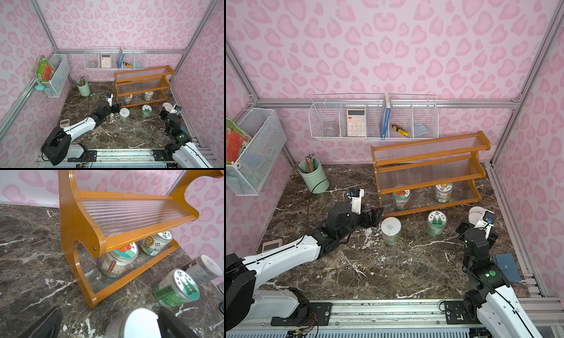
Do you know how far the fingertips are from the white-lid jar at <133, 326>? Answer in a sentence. Right now, the white-lid jar at <133, 326> is 3.4 inches from the gripper tips.
